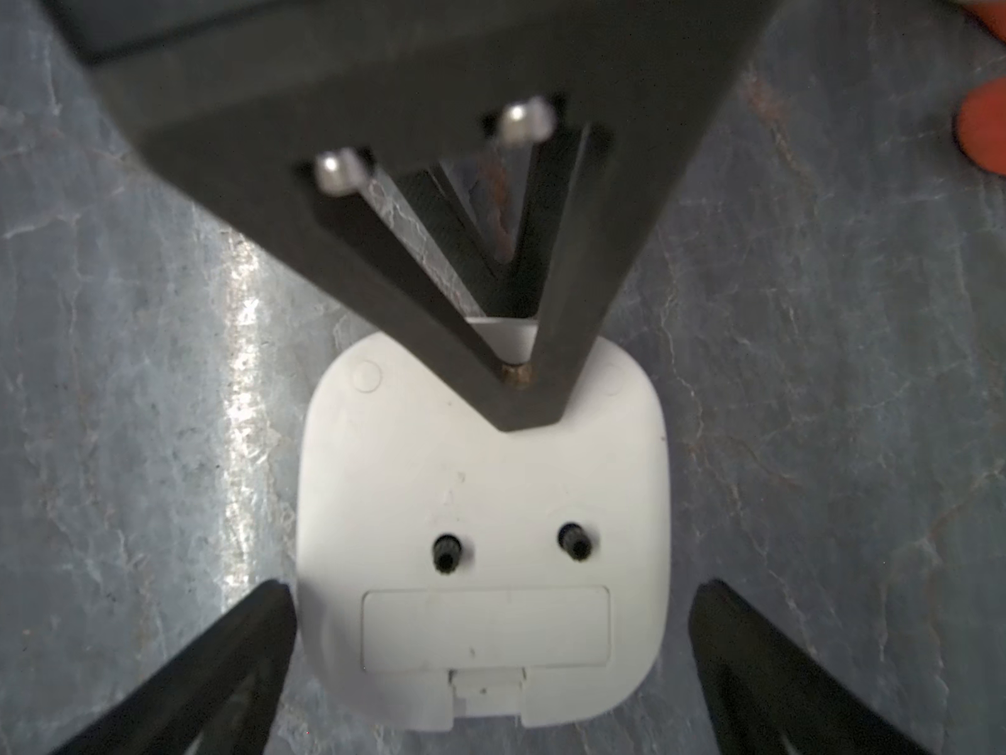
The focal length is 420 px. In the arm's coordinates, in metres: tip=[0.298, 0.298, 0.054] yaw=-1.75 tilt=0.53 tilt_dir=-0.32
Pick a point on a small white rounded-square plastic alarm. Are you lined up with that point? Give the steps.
Small white rounded-square plastic alarm: at (508, 620)
Where the gripper would land: (490, 607)
Error right in the image ≈ 0.004 m
Error up in the image ≈ -0.003 m
Image right, in the arm's axes = (cos(yaw), sin(yaw)) = (cos(-1.75), sin(-1.75)) = (-0.178, -0.984)
Image up, in the arm's axes = (-sin(yaw), cos(yaw)) = (0.984, -0.178)
Move = error right · image right + error up · image up = 0.004 · (-0.178, -0.984) + (-0.003) · (0.984, -0.178) = (-0.004, -0.003) m
New position = tip + move = (0.298, 0.298) + (-0.004, -0.003) = (0.294, 0.295) m
Length of the move = √((-0.004)² + (-0.003)²) = 0.005 m
Lined up (within 0.02 m)? 0.005 < 0.02, so yes
